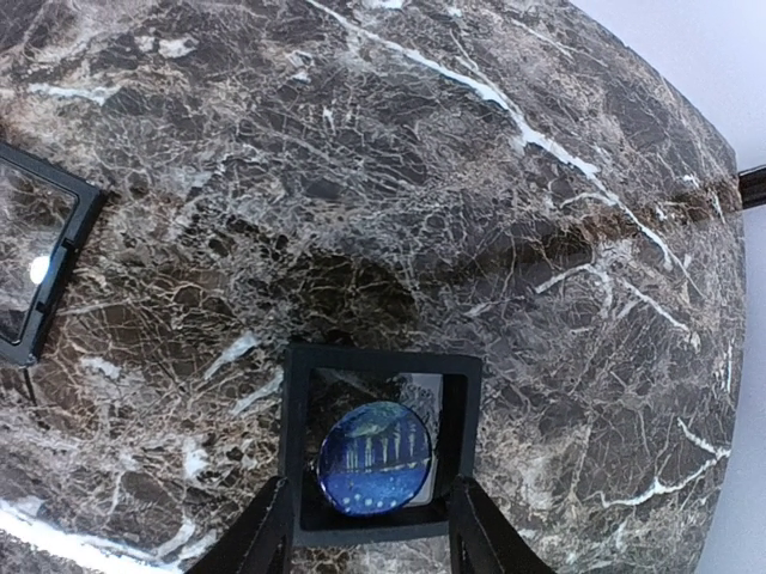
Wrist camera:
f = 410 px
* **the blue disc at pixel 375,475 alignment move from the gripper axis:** right 0.1 centimeters and down 2.7 centimeters
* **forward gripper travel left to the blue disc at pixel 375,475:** 2.8 centimeters
